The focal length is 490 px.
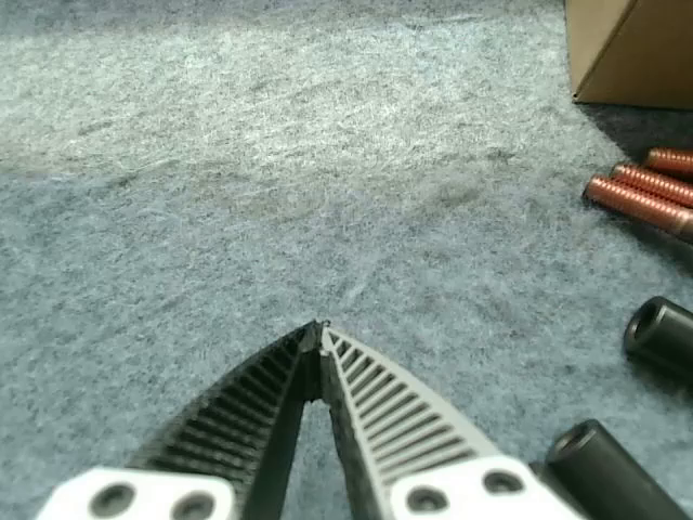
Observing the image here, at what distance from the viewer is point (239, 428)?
8.9 centimetres

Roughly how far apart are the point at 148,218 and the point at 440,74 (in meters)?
0.117

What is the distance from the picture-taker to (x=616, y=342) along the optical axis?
0.147 m

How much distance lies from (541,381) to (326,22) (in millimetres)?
154

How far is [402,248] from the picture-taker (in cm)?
15.9

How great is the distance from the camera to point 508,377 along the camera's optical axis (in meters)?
0.144

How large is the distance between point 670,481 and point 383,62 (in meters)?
0.164

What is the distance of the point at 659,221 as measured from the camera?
0.498 feet

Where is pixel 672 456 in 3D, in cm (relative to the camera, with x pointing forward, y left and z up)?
(13.6, -9.1, -5.5)

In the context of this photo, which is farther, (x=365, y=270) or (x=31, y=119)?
(x=31, y=119)

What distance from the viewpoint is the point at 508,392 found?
143 millimetres

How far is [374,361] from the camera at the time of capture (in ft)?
0.362

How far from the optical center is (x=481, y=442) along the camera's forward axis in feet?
0.277

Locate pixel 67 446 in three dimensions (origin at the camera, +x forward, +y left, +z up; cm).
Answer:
(14.0, 8.0, -5.3)

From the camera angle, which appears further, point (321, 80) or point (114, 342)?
point (321, 80)

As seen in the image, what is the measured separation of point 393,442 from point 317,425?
0.059 meters

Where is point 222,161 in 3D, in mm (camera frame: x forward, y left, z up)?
(172, 44, 35)

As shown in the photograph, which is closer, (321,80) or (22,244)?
(22,244)

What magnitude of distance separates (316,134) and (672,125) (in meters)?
0.127

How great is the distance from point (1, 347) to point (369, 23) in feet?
0.565

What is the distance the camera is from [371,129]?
0.176 m
